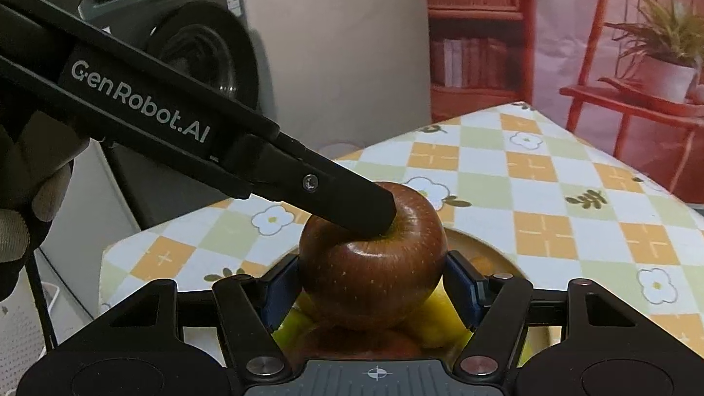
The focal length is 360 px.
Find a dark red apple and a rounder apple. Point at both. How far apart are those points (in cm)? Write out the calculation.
Dark red apple: pixel (377, 342), depth ≈ 14.1 cm
Rounder apple: pixel (361, 285), depth ≈ 11.6 cm
Difference across the image ≈ 3.4 cm
Depth difference = 14.1 - 11.6 = 2.5 cm
Straight-line distance = √(difference across the image² + depth difference²) = √(3.4² + 2.5²) = 4.2 cm
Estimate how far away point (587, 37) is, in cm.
58.6
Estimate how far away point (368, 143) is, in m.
1.246
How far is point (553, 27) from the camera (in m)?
0.598
